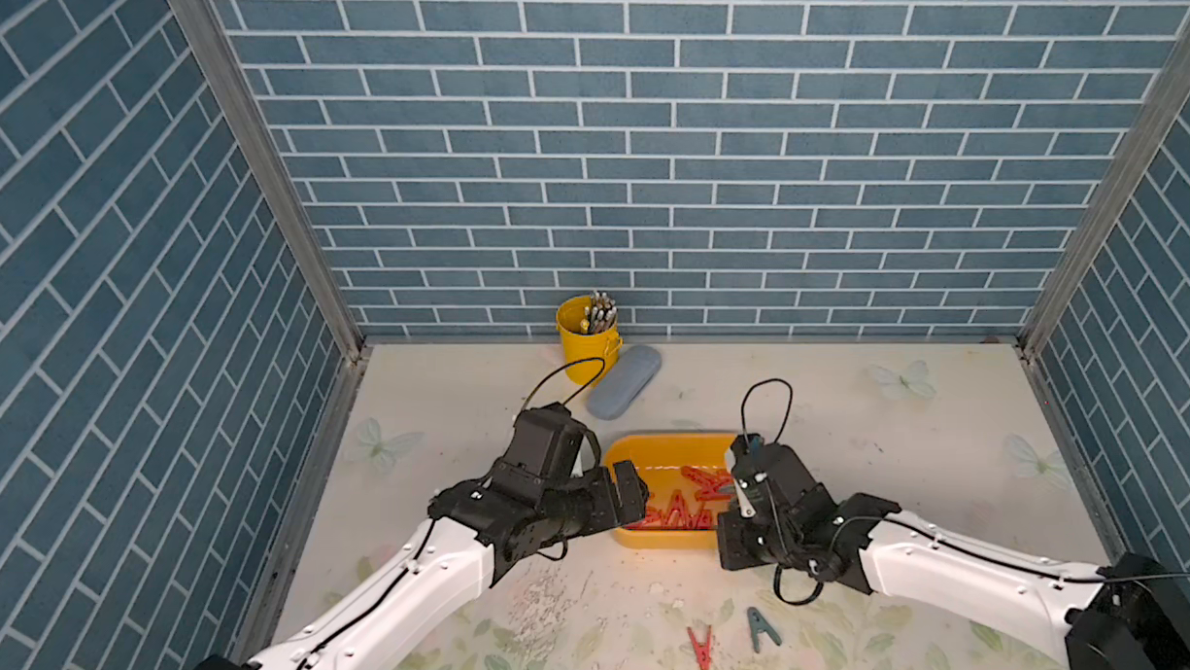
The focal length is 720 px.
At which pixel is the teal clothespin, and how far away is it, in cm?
(753, 618), 90.9 cm
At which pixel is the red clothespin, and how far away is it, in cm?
(702, 651), 88.5 cm
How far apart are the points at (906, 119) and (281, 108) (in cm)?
83.2
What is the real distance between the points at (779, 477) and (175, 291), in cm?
71.6
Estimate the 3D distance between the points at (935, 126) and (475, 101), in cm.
61.7
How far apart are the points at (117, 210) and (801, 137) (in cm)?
80.9
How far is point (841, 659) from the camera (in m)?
0.890
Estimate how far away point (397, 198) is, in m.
1.053
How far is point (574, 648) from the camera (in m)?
0.892
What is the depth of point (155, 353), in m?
0.791
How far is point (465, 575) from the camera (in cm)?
54.9
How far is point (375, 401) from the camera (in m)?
1.164
